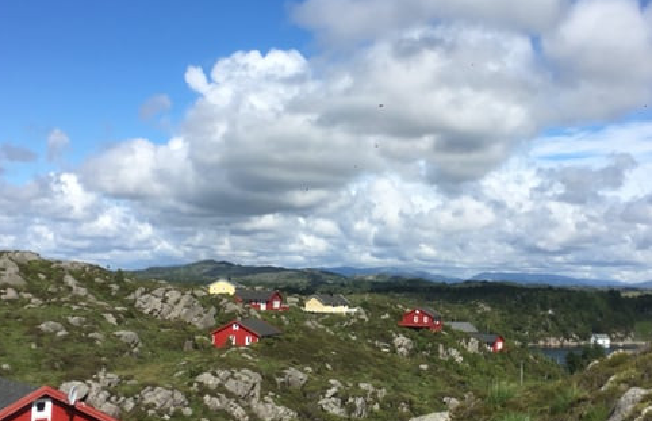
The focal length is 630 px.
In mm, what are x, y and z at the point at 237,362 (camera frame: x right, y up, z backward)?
(-9646, -16621, -68139)

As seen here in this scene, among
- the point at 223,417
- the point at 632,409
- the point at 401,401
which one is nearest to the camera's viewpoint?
the point at 632,409

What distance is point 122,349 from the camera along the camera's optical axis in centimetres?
6907

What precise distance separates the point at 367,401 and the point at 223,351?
1837cm

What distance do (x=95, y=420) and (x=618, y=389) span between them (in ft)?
91.5

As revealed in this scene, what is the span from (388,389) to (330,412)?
1427 cm

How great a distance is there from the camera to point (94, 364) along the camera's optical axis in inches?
2465

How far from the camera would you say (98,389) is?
5567 centimetres

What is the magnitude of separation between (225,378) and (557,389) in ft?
157

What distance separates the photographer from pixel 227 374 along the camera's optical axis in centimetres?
6286

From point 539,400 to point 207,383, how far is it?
4683 cm

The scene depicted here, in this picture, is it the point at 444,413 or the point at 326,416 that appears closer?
the point at 444,413

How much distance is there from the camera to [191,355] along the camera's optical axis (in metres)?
72.8

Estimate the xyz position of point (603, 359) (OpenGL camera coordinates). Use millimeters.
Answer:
(9745, -5229, -21437)

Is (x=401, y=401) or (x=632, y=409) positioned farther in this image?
(x=401, y=401)

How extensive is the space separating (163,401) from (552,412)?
45529 millimetres

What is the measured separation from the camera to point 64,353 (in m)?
63.4

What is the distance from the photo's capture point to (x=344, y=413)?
212ft

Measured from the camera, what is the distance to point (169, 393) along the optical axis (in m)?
56.7

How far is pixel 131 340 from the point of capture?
7171cm

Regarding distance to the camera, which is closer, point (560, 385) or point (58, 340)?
point (560, 385)

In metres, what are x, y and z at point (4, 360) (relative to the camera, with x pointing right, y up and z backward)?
(-29.89, -14.07, -58.87)

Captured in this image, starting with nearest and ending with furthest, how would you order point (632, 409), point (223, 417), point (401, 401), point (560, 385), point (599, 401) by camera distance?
point (632, 409)
point (599, 401)
point (560, 385)
point (223, 417)
point (401, 401)
